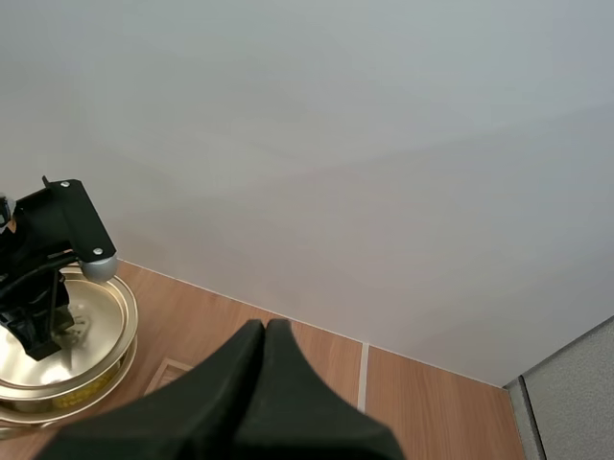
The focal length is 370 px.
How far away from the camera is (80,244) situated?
31.9cm

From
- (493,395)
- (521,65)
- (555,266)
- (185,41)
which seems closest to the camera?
(521,65)

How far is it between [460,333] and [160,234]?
489mm

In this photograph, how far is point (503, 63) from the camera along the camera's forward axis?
32.1 centimetres

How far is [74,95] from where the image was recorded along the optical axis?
17.08 inches

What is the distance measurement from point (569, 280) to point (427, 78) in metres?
0.323

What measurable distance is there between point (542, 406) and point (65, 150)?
79.4 centimetres

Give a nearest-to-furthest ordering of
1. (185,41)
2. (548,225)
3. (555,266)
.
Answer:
(185,41) < (548,225) < (555,266)

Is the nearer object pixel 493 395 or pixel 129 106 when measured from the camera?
pixel 129 106

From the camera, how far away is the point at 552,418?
552 mm

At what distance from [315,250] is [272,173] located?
130mm

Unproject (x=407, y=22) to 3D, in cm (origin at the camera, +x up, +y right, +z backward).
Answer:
(18.1, 8.4, -31.5)

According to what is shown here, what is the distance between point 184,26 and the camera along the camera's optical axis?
35.4 centimetres

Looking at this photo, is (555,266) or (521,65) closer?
(521,65)

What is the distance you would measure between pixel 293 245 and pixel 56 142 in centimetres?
34.4

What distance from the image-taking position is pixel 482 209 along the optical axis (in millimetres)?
421

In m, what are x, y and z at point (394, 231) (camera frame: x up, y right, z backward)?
(0.003, 0.107, -0.468)

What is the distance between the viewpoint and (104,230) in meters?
0.336

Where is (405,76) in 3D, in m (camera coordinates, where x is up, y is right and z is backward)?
(0.147, 0.089, -0.344)

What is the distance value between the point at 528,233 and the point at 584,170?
9.1 centimetres

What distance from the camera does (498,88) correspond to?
0.335m

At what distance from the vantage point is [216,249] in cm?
56.4

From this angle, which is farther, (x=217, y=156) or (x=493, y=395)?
(x=493, y=395)
